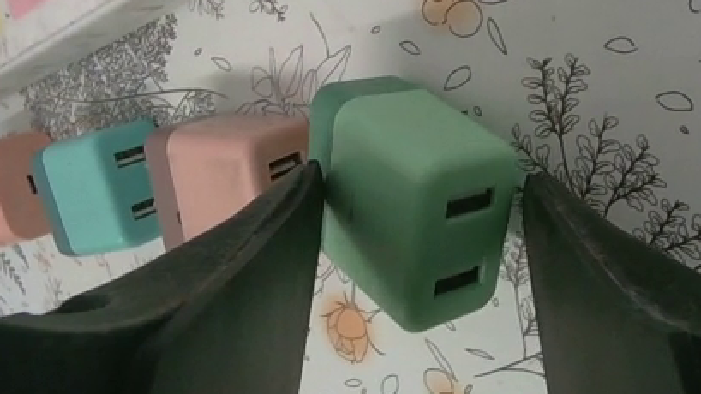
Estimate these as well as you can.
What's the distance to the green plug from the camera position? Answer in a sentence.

It's 12 centimetres away.

